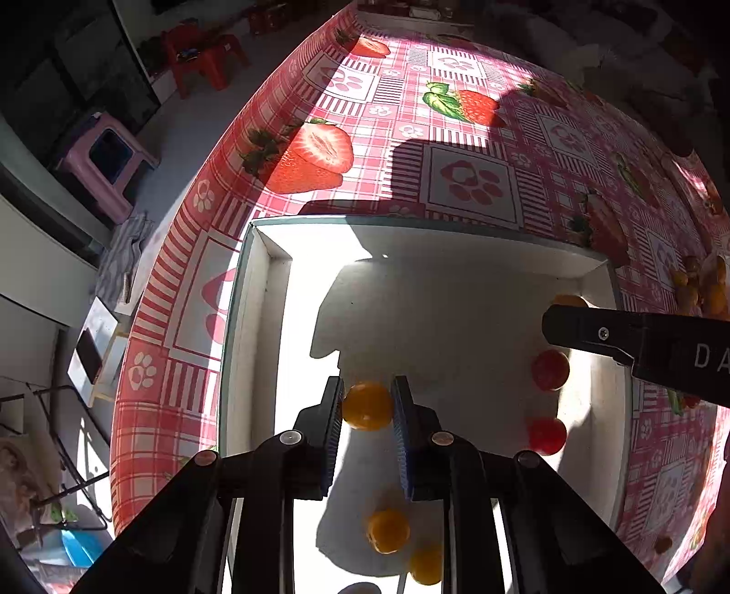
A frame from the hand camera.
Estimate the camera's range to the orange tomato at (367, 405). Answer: The depth is 11.0 centimeters.
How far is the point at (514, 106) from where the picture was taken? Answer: Roughly 22.2 centimeters.
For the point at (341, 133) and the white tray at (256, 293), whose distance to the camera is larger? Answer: It's the point at (341, 133).
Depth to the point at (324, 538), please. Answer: The depth is 11.0 centimeters.
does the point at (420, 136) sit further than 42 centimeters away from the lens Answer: no
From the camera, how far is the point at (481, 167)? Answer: Estimated at 18.6 centimeters.
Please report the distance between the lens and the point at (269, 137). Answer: It's 16.2 centimeters away.
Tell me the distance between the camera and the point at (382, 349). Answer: Its depth is about 14.0 centimeters.
